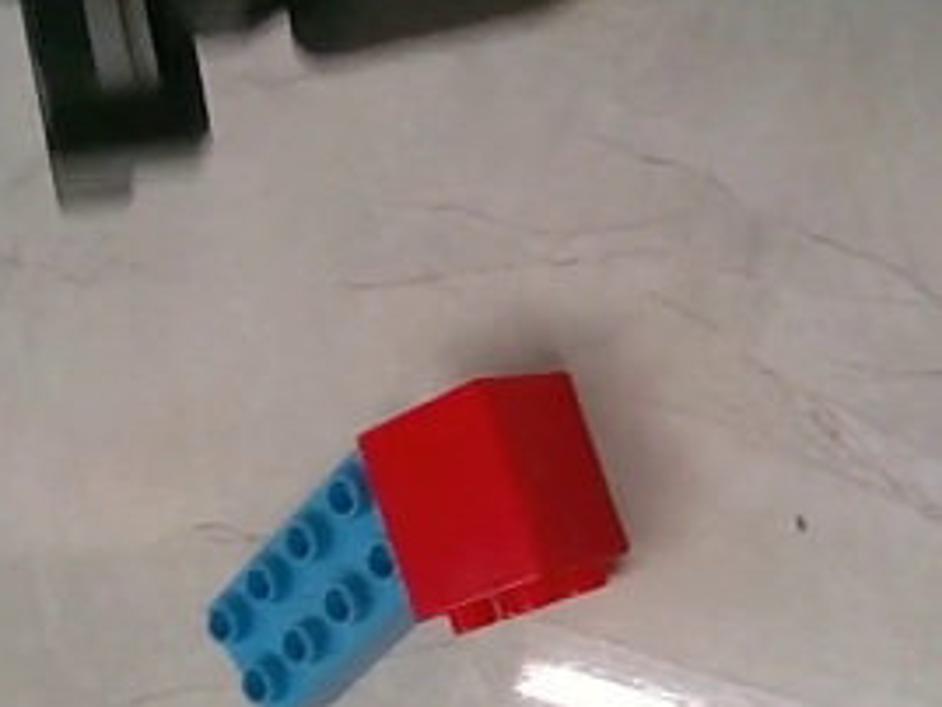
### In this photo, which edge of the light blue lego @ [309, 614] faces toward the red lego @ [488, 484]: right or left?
Right.

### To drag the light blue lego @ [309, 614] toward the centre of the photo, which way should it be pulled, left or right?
Right.

